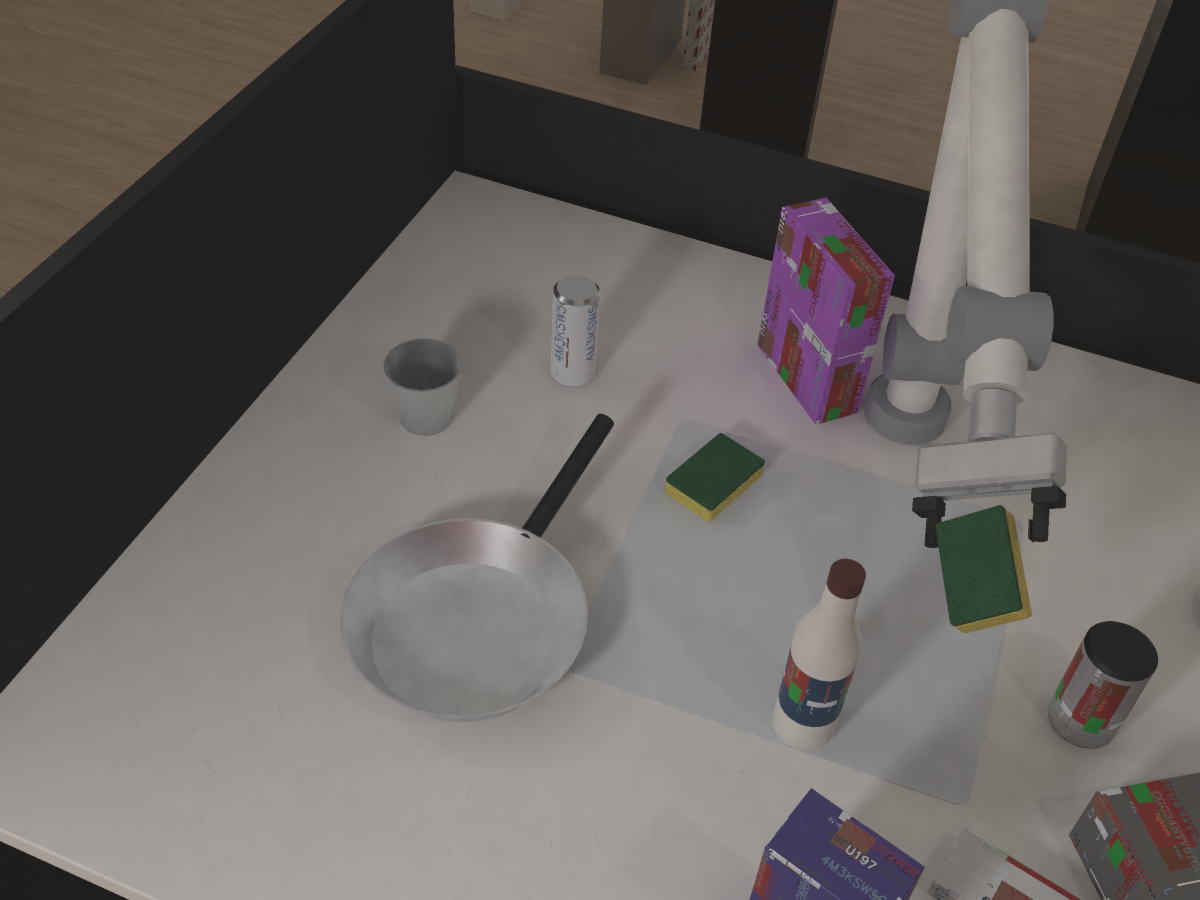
depth from camera for the sponge at column 983, row 570
Answer in a sentence.
By my estimate, the sponge at column 983, row 570 is 1.16 m from the camera.

The pan at column 471, row 609 — depth? Answer in a sentence.
Along the camera's viewing axis, the pan at column 471, row 609 is 1.34 m out.

Can you tell me whether the spot at column 501, row 703 or the can at column 574, row 330 is closer to the camera? Answer in a sentence.
Of the two, the spot at column 501, row 703 and the can at column 574, row 330, the one nearest the camera is the spot at column 501, row 703.

Between the spot at column 1087, row 298 and the spot at column 1003, row 862, which is further from where the shot was taken? Answer in a sentence.
When the spot at column 1003, row 862 and the spot at column 1087, row 298 are compared by camera distance, the farther is the spot at column 1087, row 298.

Quick one: depth of the spot at column 406, row 619? Answer in a sentence.
The camera is separated from the spot at column 406, row 619 by 1.33 m.

how much further back is the spot at column 414, row 428 compared to the spot at column 867, row 787
Answer in a sentence.
The depth gap between the spot at column 867, row 787 and the farther spot at column 414, row 428 is 0.27 m.

Depth reading at the spot at column 433, row 558? Answer in a sentence.
The spot at column 433, row 558 lies at roughly 1.37 m from the camera.

how far between the can at column 574, row 330 and the sponge at column 983, row 570
Answer in a sentence.
The 3D distance between the can at column 574, row 330 and the sponge at column 983, row 570 comes to 0.56 m.

